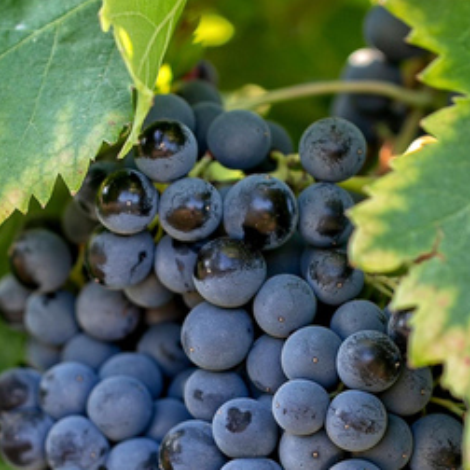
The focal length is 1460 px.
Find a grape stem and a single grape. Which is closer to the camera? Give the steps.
Grape stem: pixel (338, 88), depth ≈ 34.5 cm
Single grape: pixel (262, 211), depth ≈ 28.4 cm
Compare the depths: 28.4 < 34.5
Answer: single grape
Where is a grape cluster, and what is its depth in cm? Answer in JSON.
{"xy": [377, 69], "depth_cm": 36.5}
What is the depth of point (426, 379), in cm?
27.6
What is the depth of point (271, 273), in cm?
29.2
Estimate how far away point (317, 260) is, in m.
0.286
